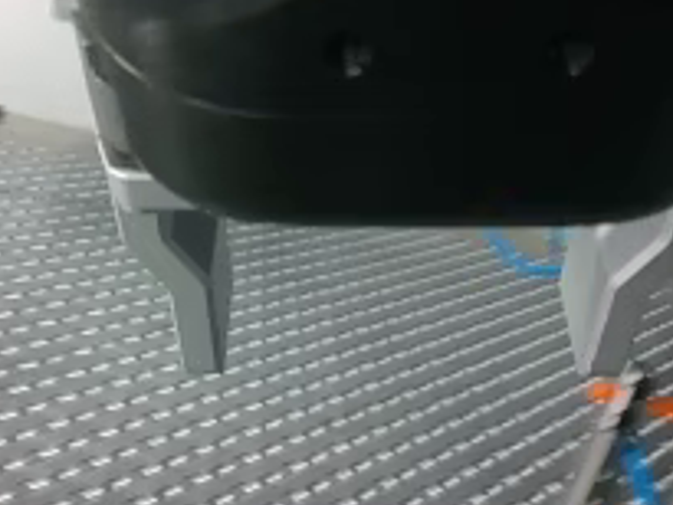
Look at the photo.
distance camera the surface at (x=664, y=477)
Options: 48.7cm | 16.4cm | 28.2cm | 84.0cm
48.7cm
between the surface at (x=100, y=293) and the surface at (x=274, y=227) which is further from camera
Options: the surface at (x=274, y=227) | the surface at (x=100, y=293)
the surface at (x=274, y=227)
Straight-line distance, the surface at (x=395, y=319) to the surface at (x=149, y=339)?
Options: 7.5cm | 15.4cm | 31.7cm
15.4cm
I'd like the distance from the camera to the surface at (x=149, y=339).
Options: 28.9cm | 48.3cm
48.3cm
